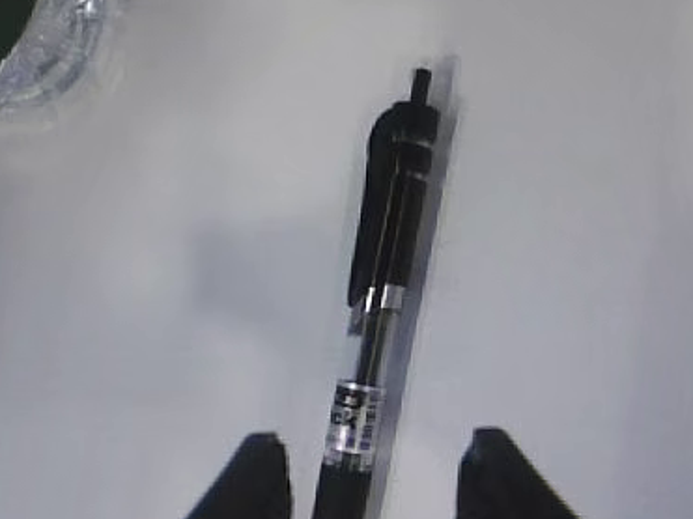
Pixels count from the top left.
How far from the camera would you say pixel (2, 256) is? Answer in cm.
27.4

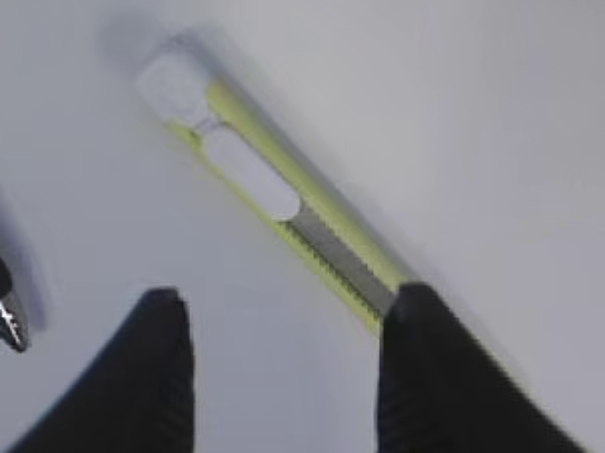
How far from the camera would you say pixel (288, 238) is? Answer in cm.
23.0

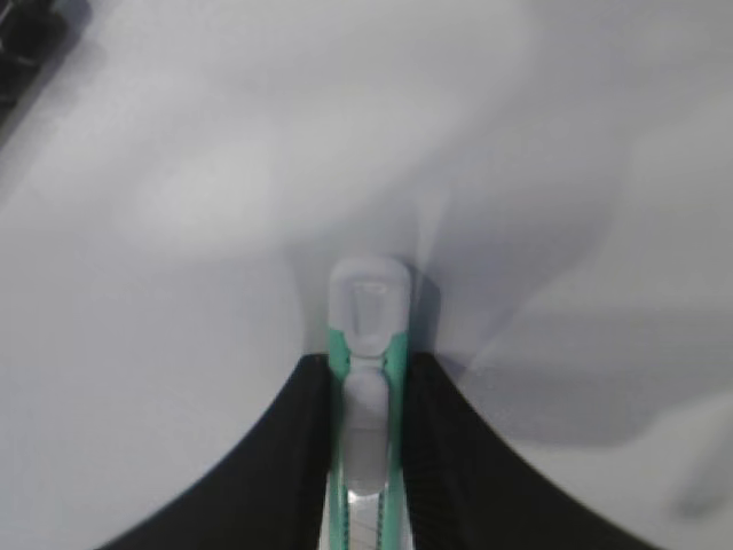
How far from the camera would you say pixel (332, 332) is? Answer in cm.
10.6

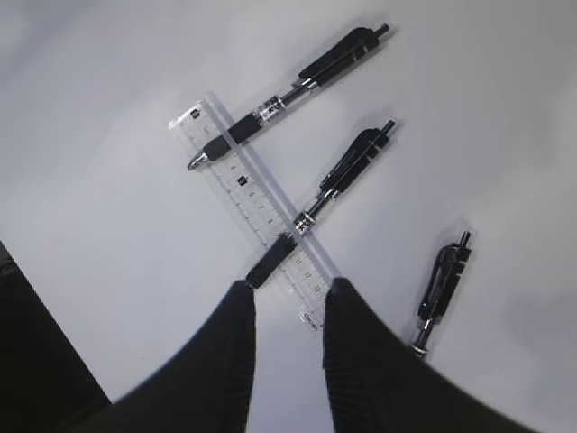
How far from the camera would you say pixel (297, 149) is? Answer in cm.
27.7

